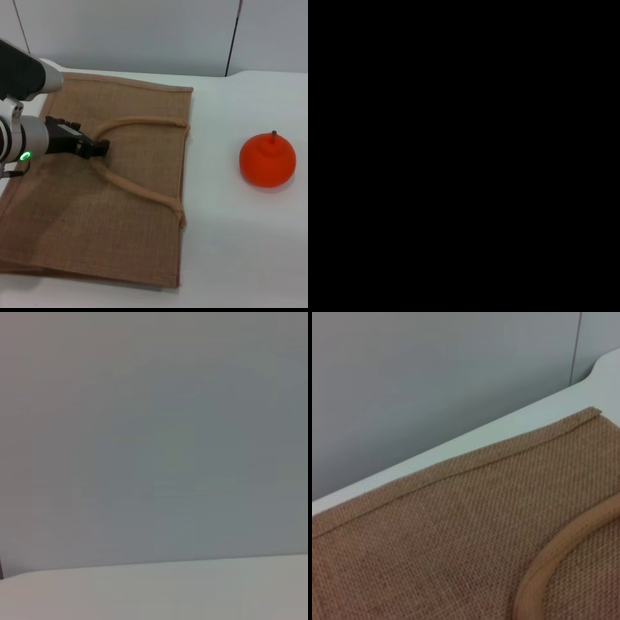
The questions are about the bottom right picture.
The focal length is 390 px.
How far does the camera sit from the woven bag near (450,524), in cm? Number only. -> 26.5
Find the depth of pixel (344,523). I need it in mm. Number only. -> 262
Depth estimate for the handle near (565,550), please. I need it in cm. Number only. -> 24.8
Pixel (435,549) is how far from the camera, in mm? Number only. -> 252
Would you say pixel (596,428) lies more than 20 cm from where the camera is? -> yep
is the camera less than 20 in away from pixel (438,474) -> yep
